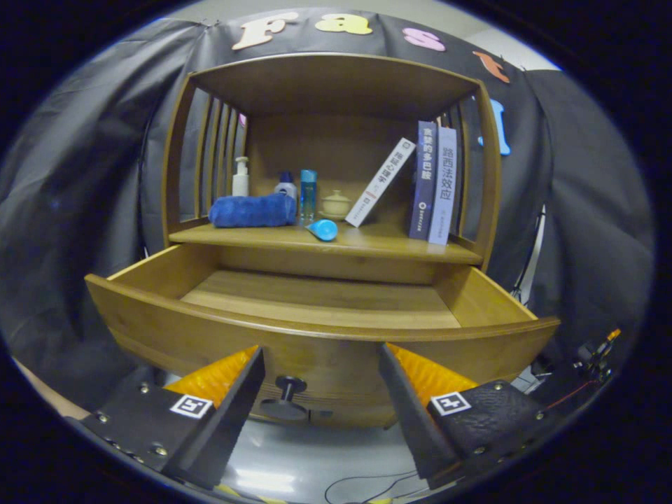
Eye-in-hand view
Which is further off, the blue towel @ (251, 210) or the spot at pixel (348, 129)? The spot at pixel (348, 129).
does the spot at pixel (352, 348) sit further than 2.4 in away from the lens Yes.
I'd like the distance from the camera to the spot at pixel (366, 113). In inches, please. About 21.5 in.
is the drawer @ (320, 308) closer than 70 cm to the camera Yes.
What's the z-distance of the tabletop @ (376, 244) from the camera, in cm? About 35.2 cm.
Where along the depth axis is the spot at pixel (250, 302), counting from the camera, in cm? About 36.2 cm.
